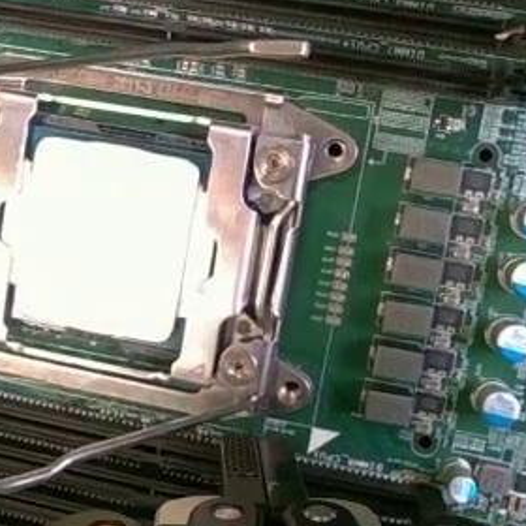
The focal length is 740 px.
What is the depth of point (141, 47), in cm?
16.7
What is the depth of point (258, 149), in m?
0.163
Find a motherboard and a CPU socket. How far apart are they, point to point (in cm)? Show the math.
Motherboard: at (436, 151), depth: about 16.3 cm
CPU socket: at (119, 226), depth: about 16.6 cm
Difference in the image plane: about 7.2 cm
Depth difference = 16.6 - 16.3 = 0.3 cm
Total distance = sqrt(difference in the image plane^2 + depth difference^2) = sqrt(7.2^2 + 0.3^2) = 7.2 cm
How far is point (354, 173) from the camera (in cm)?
16.6
